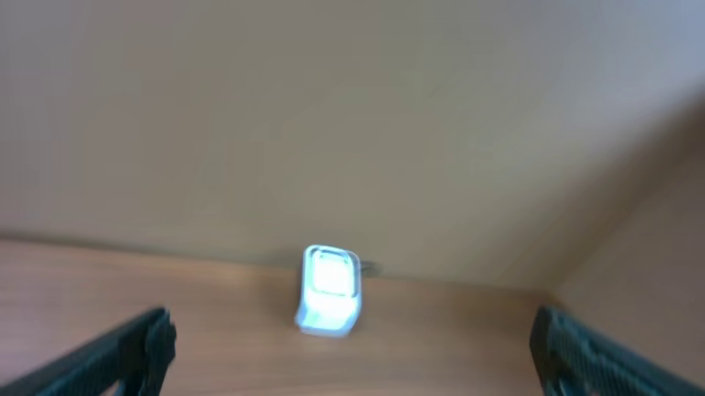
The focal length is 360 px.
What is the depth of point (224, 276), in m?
0.620
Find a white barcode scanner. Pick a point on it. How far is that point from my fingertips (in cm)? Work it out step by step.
Where the fingertips would meet: at (349, 325), depth ~ 9.5 cm
White barcode scanner: at (332, 282), depth ~ 60.7 cm
Forward = object depth - fingertip depth = 60.7 - 9.5 = 51.2 cm
Right of the fingertips ~ -3.5 cm
Down from the fingertips ~ 10.8 cm
Distance = sqrt(forward**2 + right**2 + down**2) = sqrt(51.2**2 + (-3.5)**2 + 10.8**2) = 52.4 cm
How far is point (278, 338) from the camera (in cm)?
56.2
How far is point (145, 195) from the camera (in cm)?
53.9
